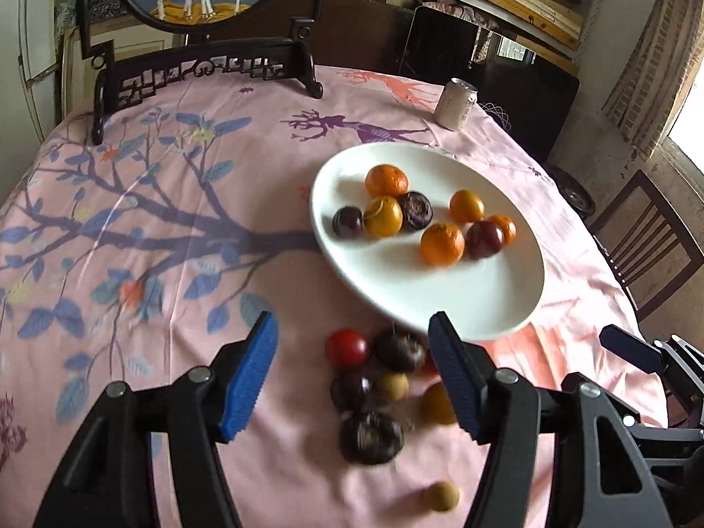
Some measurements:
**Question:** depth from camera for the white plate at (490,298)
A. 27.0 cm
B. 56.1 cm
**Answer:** A. 27.0 cm

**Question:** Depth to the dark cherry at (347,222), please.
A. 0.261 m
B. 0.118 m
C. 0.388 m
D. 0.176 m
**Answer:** A. 0.261 m

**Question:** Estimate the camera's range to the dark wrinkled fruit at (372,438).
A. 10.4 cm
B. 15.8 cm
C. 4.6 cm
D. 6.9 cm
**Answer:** B. 15.8 cm

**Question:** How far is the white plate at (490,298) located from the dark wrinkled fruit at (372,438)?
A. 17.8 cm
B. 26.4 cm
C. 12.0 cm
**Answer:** A. 17.8 cm

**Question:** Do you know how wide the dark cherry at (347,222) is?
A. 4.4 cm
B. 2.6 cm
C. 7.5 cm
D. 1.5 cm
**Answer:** B. 2.6 cm

